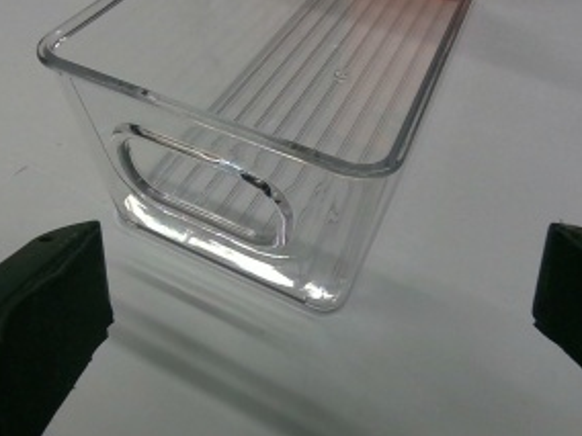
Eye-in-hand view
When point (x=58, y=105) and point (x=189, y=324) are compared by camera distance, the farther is point (x=58, y=105).
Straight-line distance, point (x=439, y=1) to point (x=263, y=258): 223 mm.
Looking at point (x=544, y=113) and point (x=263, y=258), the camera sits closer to point (x=263, y=258).
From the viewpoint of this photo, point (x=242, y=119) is 206 mm away.
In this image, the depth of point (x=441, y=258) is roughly 168 mm.
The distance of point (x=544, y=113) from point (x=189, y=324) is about 198 mm.
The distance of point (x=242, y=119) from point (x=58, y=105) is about 89 mm.
